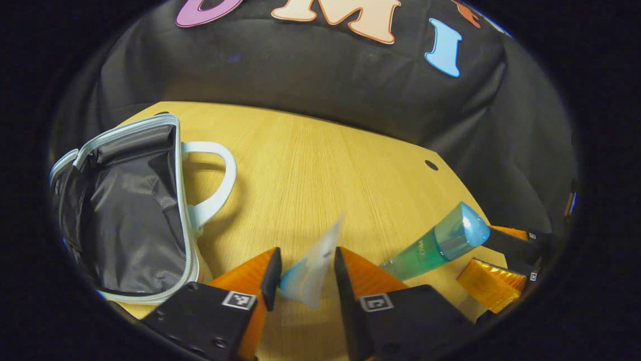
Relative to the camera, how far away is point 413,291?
0.067 meters

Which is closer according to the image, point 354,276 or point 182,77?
point 354,276

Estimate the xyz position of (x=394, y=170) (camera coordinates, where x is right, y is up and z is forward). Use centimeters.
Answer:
(16.5, 2.6, 37.2)

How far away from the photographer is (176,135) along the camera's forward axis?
6.85 inches

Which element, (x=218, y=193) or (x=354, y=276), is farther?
(x=218, y=193)

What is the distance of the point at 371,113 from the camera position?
475 mm

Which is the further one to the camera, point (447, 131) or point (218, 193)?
point (447, 131)

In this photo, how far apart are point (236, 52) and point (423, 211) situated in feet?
2.038

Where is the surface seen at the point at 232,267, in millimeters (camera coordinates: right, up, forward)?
(-85, -97, 139)

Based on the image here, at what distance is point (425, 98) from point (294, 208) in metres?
0.516

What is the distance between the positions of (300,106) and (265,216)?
0.388 metres

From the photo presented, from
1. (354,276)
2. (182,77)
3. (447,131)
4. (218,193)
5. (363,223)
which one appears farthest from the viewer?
(447,131)

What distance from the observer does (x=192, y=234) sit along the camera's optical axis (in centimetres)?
10.9

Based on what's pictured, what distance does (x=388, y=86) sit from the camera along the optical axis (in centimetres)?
40.4

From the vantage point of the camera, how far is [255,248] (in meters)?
0.164

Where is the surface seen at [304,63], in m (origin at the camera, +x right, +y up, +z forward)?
(-0.038, 0.345, 0.367)

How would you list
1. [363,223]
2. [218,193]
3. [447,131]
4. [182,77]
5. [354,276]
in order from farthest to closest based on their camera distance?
[447,131] > [182,77] > [363,223] > [218,193] > [354,276]

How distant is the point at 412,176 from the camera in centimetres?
37.2

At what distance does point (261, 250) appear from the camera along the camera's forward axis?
0.540 feet

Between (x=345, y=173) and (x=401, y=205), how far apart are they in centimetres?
11.8

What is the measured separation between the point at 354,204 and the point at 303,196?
3.00 inches

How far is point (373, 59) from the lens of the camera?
1.151ft

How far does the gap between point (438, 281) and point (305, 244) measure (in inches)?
7.94
